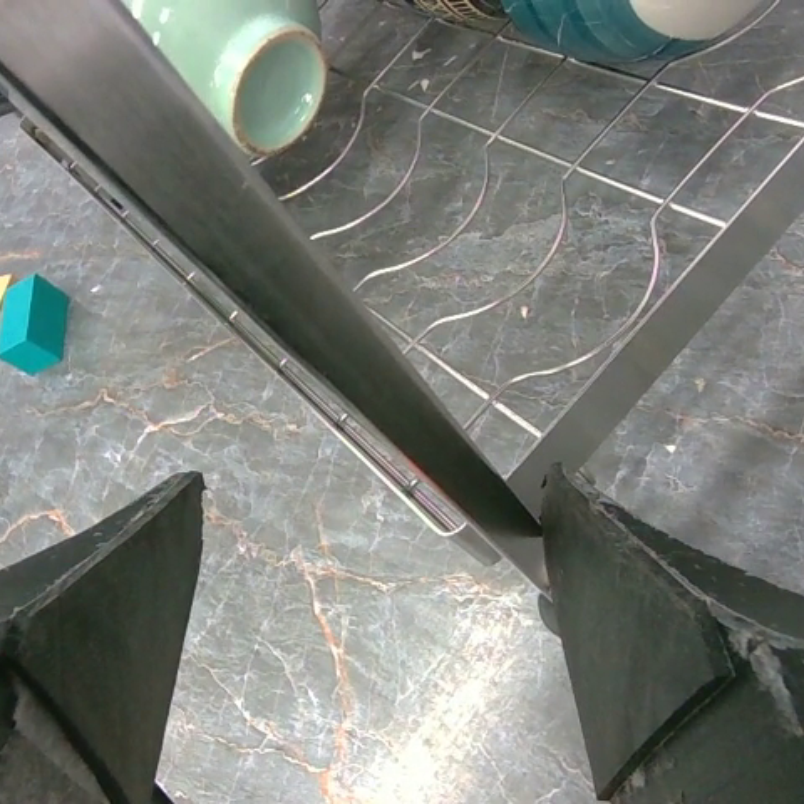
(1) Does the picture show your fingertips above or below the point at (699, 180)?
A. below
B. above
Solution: A
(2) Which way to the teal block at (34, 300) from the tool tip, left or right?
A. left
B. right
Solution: A
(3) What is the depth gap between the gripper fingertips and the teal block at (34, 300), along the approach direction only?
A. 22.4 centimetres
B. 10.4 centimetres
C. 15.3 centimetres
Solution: A
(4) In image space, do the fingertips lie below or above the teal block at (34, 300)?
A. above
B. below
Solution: B
